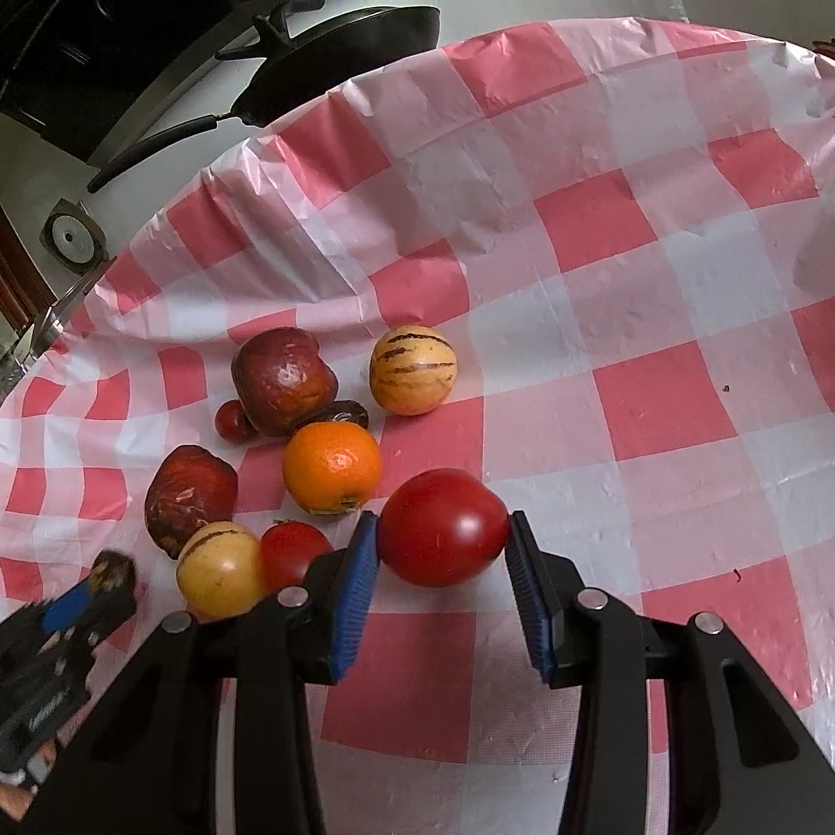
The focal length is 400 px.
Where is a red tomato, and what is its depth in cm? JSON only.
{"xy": [441, 532], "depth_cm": 10.8}
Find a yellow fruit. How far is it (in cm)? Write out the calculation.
Pixel: (413, 367)
Edge pixels: (413, 325), (413, 415)
Apparent span = 415 - 325 = 90 px
True span ~ 4.4 cm
Distance = focal length * true span / apparent span = 400 * 4.4 / 90 = 19.6 cm
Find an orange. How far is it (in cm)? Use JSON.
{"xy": [331, 462], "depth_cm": 15.7}
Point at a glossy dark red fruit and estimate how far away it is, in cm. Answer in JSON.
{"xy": [234, 427], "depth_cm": 25.0}
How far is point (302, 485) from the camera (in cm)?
15.9
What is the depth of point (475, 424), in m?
0.191
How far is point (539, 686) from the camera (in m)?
0.102
